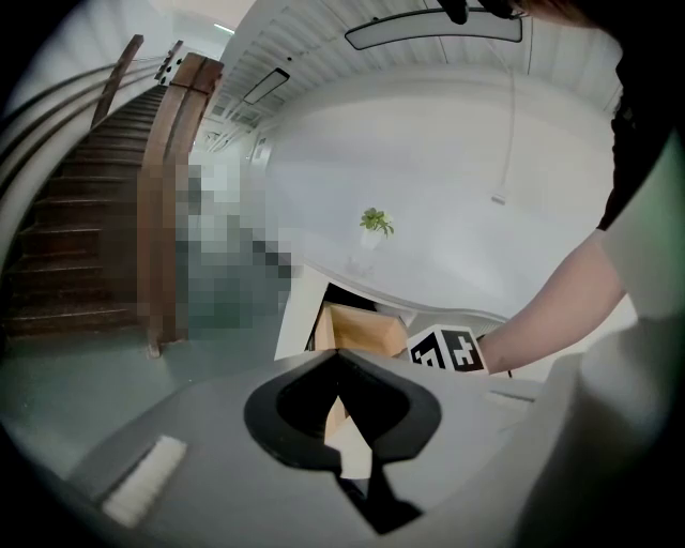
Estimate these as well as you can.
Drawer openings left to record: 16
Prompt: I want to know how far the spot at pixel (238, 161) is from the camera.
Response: Roughly 318 centimetres.

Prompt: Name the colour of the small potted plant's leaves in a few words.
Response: green

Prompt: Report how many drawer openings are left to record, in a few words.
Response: 16 drawer openings

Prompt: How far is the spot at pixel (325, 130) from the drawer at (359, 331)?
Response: Roughly 215 centimetres.

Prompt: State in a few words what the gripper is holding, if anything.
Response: nothing, it seems

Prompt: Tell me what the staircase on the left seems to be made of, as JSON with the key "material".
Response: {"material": "wood"}

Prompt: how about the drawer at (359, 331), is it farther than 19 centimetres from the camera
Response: Yes.

